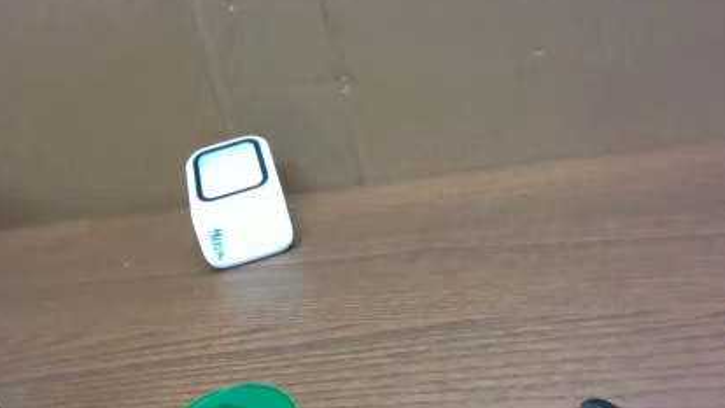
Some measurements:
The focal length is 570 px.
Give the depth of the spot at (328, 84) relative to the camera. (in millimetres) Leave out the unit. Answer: 617
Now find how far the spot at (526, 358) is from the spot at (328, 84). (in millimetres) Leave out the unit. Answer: 367
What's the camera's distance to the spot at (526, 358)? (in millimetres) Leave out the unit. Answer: 360
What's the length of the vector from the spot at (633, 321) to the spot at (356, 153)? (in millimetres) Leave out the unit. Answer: 353
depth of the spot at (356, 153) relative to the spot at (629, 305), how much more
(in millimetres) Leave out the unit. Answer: 262
